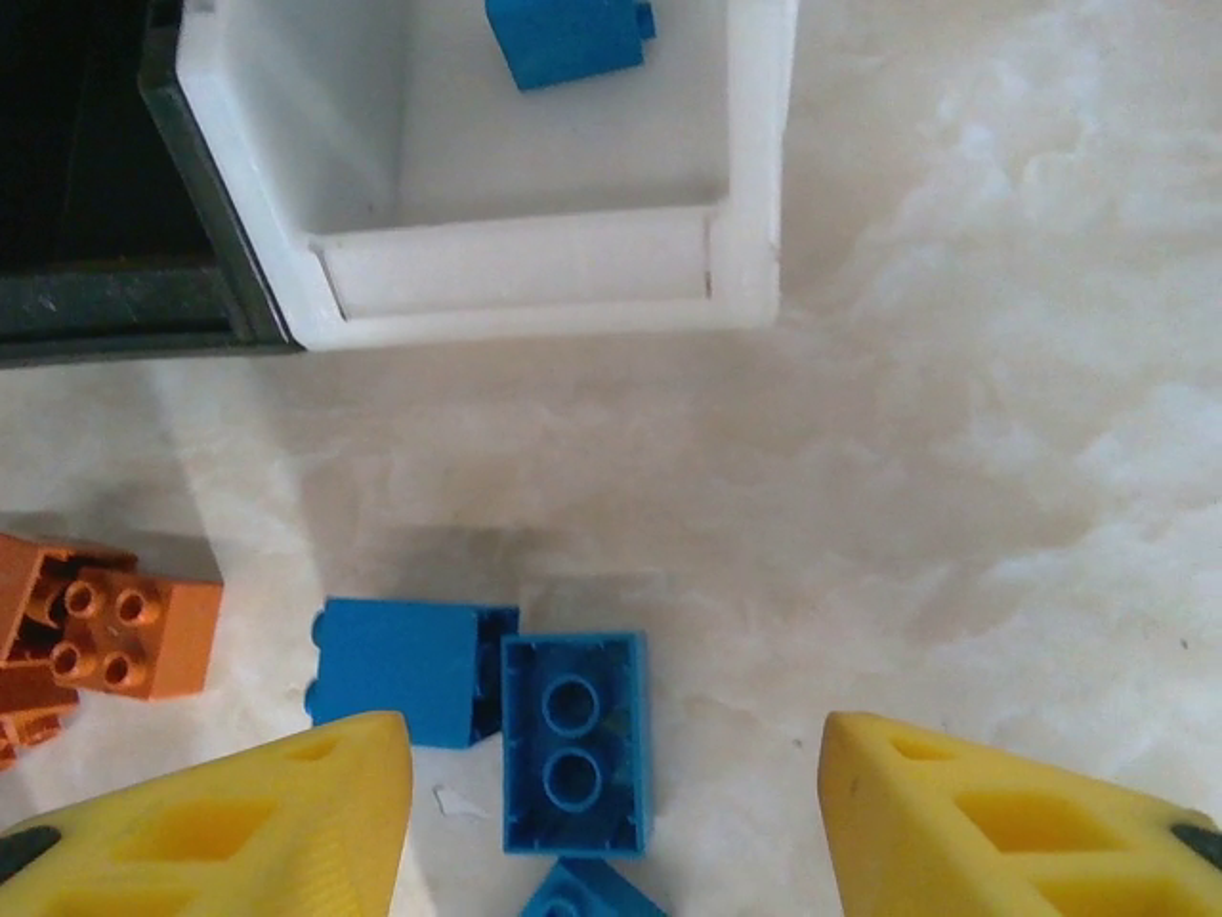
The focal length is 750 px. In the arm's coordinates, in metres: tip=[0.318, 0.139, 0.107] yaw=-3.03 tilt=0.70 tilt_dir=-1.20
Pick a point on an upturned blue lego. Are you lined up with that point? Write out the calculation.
Upturned blue lego: pixel (573, 742)
Going straight down, the gripper lands at: (695, 691)
Gap right in the image ~ -0.026 m
Gap up in the image ~ -0.009 m
Image right, in the arm's axes = (cos(yaw), sin(yaw)) = (cos(-3.03), sin(-3.03)) = (-0.994, -0.111)
Image up, in the arm's axes = (-sin(yaw), cos(yaw)) = (0.111, -0.994)
Move = gap right * image right + gap up * image up = -0.026 * (-0.994, -0.111) + (-0.009) * (0.111, -0.994) = (0.025, 0.012) m
Goal = tip + move = (0.318, 0.139) + (0.025, 0.012) = (0.343, 0.151) m
Distance to move = sqrt(0.025**2 + 0.012**2) = 0.028 m
Lined up (within 0.02 m)? 0.028 >= 0.02, so no
